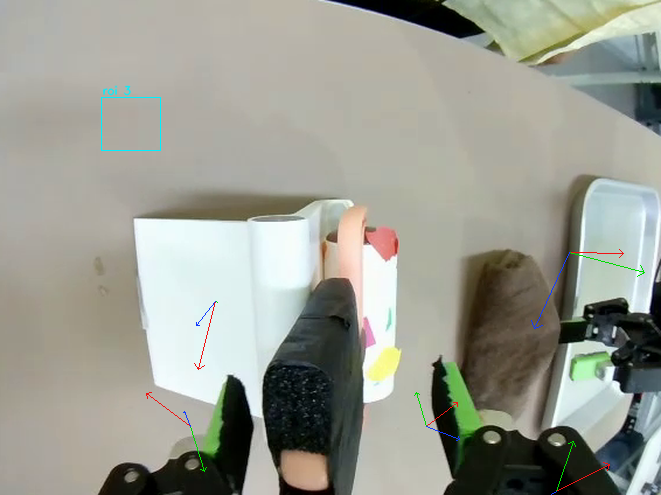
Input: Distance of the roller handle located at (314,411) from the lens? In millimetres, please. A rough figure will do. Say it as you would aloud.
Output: One hundred millimetres
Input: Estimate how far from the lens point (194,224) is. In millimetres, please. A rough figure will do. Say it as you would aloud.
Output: Two hundred millimetres
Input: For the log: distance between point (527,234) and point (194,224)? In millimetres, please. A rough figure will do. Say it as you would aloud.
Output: Three hundred thirty-one millimetres
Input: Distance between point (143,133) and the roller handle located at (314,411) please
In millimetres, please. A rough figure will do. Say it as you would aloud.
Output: One hundred eighty-seven millimetres
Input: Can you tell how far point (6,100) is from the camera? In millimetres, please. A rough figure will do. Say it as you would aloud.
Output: One hundred seventy-three millimetres
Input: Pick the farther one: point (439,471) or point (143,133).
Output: Point (439,471)
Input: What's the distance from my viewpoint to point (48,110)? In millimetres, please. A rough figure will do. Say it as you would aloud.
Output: One hundred eighty-seven millimetres
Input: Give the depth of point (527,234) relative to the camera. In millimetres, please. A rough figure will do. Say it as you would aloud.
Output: Three hundred ninety-seven millimetres
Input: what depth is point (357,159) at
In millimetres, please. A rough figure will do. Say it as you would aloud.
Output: Two hundred eighty-seven millimetres
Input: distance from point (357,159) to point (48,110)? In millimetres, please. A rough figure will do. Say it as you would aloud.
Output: Two hundred millimetres
